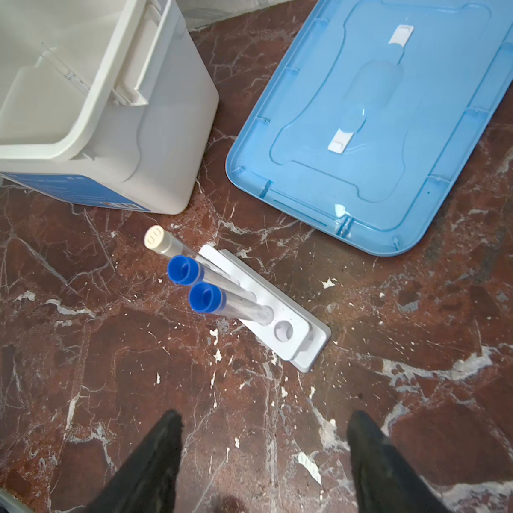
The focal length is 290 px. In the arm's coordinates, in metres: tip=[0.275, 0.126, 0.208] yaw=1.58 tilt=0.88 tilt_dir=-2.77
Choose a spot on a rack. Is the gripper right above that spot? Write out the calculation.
Rack: pixel (290, 331)
Where the gripper would land: (341, 386)
Offset right in the picture ≈ -0.036 m
Offset up in the picture ≈ 0.044 m
Picture right, in the arm's axes = (cos(yaw), sin(yaw)) = (cos(1.58), sin(1.58)) = (-0.009, 1.000)
Picture up, in the arm's axes = (-sin(yaw), cos(yaw)) = (-1.000, -0.009)
Move = offset right × picture right + offset up × picture up = -0.036 × (-0.009, 1.000) + 0.044 × (-1.000, -0.009) = (-0.044, -0.036) m
New position = tip + move = (0.275, 0.126) + (-0.044, -0.036) = (0.231, 0.090) m
Distance to move = √((-0.044)² + (-0.036)²) = 0.057 m
Lined up (within 0.02 m)? 0.057 ≥ 0.02, so no
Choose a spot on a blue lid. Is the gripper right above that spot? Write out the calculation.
Blue lid: pixel (372, 110)
Where the gripper would land: (341, 386)
Offset right in the picture ≈ 0.061 m
Offset up in the picture ≈ 0.272 m
Picture right, in the arm's axes = (cos(yaw), sin(yaw)) = (cos(1.58), sin(1.58)) = (-0.009, 1.000)
Picture up, in the arm's axes = (-sin(yaw), cos(yaw)) = (-1.000, -0.009)
Move = offset right × picture right + offset up × picture up = 0.061 × (-0.009, 1.000) + 0.272 × (-1.000, -0.009) = (-0.273, 0.059) m
New position = tip + move = (0.275, 0.126) + (-0.273, 0.059) = (0.002, 0.185) m
Distance to move = √((-0.273)² + 0.059²) = 0.279 m
Lined up (within 0.02 m)? 0.279 ≥ 0.02, so no
